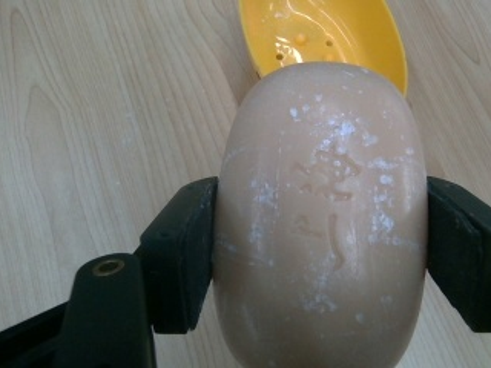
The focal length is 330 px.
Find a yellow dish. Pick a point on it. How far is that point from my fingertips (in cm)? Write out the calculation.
Where the fingertips would meet: pixel (317, 203), depth ≈ 11.2 cm
Yellow dish: pixel (299, 31), depth ≈ 20.9 cm
Ahead = object depth - fingertip depth = 20.9 - 11.2 = 9.7 cm
Right of the fingertips ≈ -0.3 cm
Down from the fingertips ≈ -10.2 cm
Distance = sqrt(ahead^2 + right^2 + down^2) = sqrt(9.7^2 + (-0.3)^2 + (-10.2)^2) = 14.1 cm
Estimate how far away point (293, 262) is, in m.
0.067
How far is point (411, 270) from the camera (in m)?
0.072
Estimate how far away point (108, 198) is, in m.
0.199
